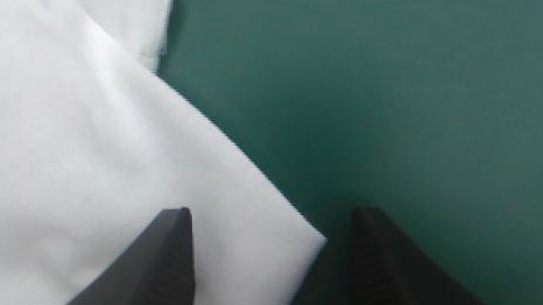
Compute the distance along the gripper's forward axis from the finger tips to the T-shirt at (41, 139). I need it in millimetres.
17 mm

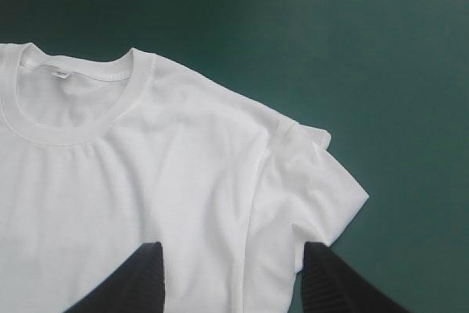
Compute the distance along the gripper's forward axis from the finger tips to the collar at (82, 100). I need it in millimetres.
310 mm

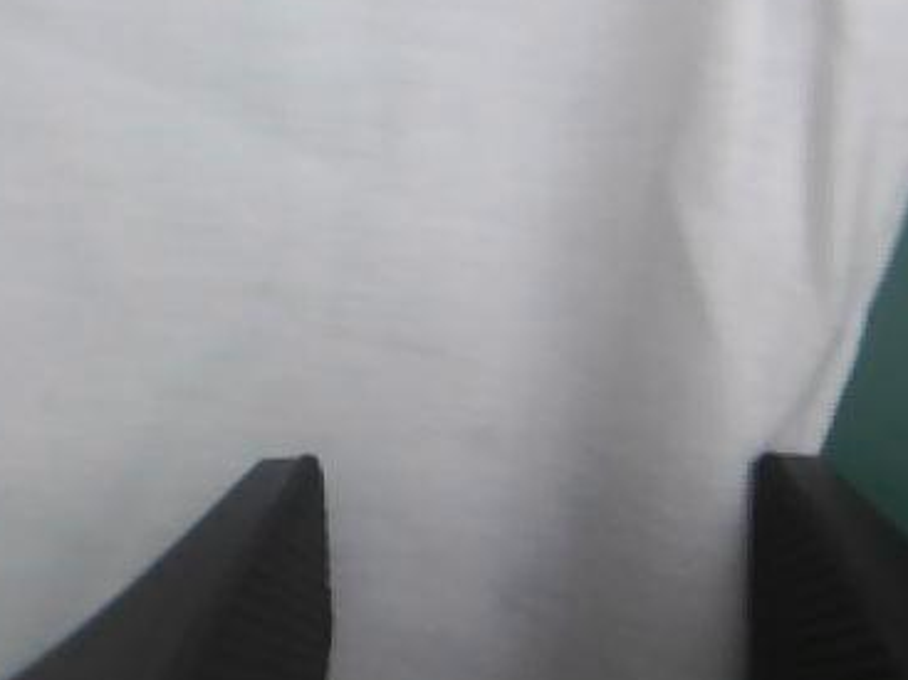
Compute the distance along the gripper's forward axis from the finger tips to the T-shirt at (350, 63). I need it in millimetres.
28 mm

